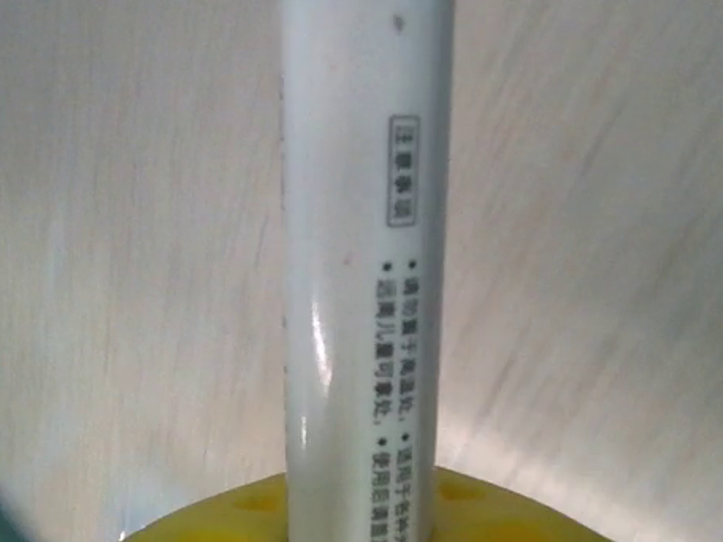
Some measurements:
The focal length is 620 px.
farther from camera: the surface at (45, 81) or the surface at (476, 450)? surface at (45, 81)
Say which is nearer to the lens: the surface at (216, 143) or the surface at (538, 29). surface at (538, 29)
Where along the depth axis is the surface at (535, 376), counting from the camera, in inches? 5.5
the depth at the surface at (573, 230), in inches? 5.2
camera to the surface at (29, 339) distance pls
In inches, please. 11.7
